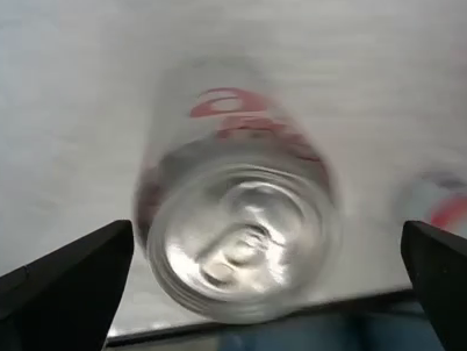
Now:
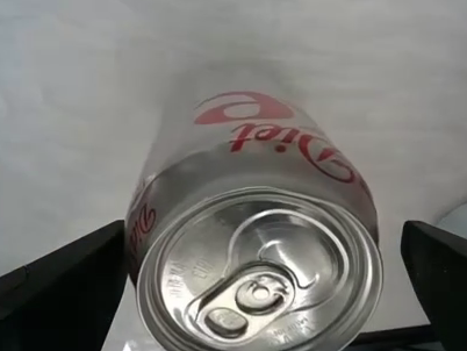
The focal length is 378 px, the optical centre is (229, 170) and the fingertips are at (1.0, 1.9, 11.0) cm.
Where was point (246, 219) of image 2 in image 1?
[230, 190]
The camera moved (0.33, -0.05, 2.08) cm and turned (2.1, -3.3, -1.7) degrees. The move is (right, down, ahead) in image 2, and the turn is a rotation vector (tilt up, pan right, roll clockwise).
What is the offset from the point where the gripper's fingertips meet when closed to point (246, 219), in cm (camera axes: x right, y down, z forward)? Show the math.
Match in image 1: (230, 190)
Lens distortion: small, but the shift is too small to rely on once the turn is undone
Depth ≈ 7.6 cm
Right of the camera = (x - centre x) * depth / focal length = (246 - 229) * 7.6 / 378 = 0.3 cm
Down from the camera = (y - centre y) * depth / focal length = (219 - 170) * 7.6 / 378 = 1.0 cm
From the fingertips = (right, down, depth) - fingertips = (0.3, 1.0, 7.6) - (1.0, 1.9, 11.0) = (-0.7, -0.9, -3.4) cm
Is that point where the fingertips would close? no
